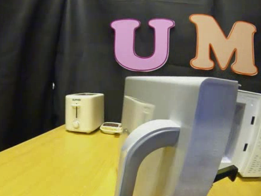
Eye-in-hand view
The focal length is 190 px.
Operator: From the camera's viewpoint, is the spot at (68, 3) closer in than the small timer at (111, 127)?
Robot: No
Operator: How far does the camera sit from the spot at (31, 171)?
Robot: Maybe 35.4 centimetres.
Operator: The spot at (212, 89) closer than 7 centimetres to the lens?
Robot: No
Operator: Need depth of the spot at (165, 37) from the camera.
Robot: Depth: 83.7 centimetres.
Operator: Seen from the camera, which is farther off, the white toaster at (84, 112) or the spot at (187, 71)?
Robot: The spot at (187, 71), by depth.
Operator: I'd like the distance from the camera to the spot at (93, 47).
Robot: About 93.9 centimetres.
